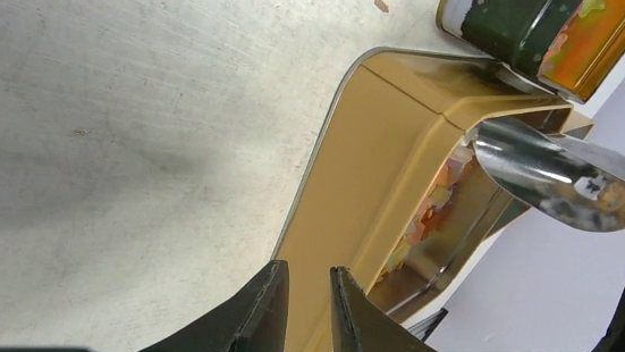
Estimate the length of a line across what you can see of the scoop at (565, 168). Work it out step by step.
Real size ≈ 4.0 cm
Opposite edges: (543, 213), (579, 141)
Size in the image = √((579 - 543)² + (213 - 141)²) = 80 px
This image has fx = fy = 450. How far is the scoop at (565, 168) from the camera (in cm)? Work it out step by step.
Depth = focal length · real size / size in the image = 450 · 4.0 / 80 = 22.5 cm
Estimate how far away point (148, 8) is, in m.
0.113
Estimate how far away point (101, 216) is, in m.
0.145
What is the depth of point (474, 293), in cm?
91.4
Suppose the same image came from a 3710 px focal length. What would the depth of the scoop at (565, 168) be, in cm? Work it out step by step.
Depth = focal length · real size / size in the image = 3710 · 4.0 / 80 = 185.5 cm
